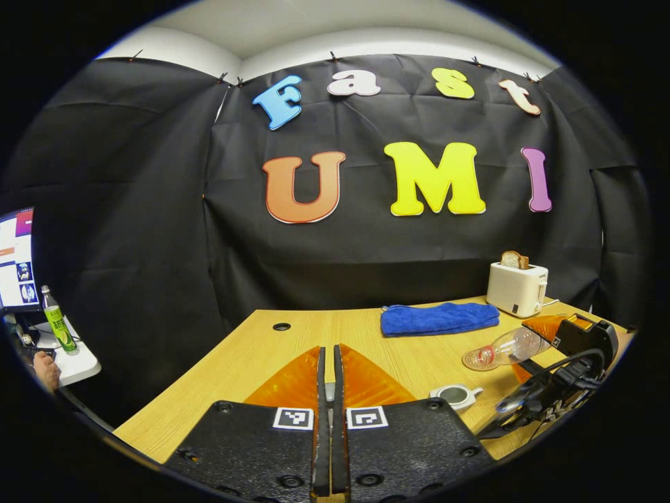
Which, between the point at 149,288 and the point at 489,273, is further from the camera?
the point at 489,273

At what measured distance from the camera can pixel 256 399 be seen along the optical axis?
0.254 ft

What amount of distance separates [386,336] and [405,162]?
609 mm

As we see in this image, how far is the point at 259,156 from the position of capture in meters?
0.75

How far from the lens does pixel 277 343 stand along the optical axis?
0.50 metres

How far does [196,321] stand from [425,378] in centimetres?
75.5

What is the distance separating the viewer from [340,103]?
706 millimetres

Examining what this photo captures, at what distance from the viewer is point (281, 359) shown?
422mm

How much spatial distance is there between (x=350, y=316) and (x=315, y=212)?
397 mm

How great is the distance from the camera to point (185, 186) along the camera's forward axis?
2.152 feet

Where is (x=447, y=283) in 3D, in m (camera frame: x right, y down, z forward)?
(0.381, 0.124, 0.685)

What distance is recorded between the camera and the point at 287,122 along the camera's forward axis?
741 mm

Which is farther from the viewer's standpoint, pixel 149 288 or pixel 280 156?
pixel 280 156

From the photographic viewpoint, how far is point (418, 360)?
0.39 metres

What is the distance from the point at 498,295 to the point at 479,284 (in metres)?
0.11

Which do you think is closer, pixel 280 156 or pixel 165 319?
pixel 165 319

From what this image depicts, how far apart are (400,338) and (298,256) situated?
16.78 inches

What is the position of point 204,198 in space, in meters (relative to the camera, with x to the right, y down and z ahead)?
(-0.505, -0.235, 0.741)

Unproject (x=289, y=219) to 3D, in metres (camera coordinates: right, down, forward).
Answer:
(-0.154, -0.122, 0.735)

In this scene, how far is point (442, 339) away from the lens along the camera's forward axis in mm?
467

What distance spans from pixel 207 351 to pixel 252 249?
0.50 metres
